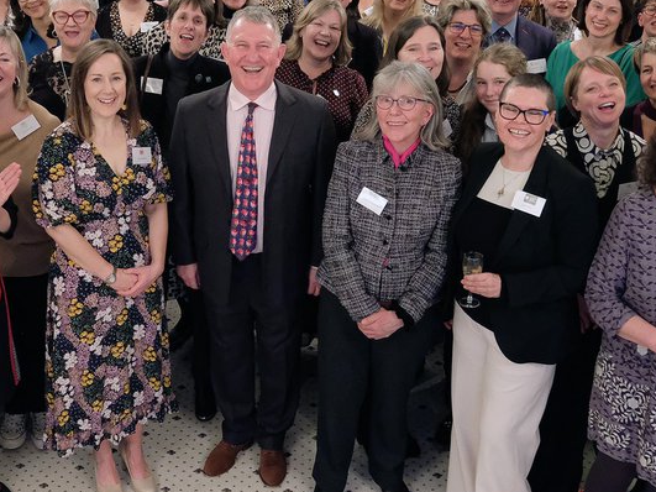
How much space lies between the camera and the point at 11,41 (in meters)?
3.41

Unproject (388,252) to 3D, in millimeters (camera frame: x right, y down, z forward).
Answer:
(201, 20, 3180)

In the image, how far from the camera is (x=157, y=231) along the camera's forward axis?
11.0 feet

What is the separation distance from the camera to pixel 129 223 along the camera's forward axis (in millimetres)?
3243

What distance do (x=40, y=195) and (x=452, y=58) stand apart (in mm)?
1836

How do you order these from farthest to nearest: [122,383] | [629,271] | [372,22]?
[372,22]
[122,383]
[629,271]

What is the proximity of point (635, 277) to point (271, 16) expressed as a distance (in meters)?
1.48

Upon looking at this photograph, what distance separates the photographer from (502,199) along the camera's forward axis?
301cm

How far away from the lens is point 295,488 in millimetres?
3804

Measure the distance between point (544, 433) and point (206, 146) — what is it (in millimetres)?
1630

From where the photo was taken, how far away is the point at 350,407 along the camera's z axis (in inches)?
137

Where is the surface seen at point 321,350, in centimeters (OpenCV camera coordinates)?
(-3, 38, 347)

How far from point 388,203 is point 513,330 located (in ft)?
1.88

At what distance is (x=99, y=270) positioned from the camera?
318 cm

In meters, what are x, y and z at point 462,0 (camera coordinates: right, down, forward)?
(0.56, -1.03, 3.91)

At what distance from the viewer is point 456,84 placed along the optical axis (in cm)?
403

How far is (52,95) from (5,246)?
0.72 m

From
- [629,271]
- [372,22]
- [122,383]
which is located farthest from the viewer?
[372,22]

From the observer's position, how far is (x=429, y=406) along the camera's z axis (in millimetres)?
4347

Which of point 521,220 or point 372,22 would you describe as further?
point 372,22

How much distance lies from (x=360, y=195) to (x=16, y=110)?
4.62ft

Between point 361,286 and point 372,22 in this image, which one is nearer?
point 361,286

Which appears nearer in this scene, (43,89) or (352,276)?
(352,276)
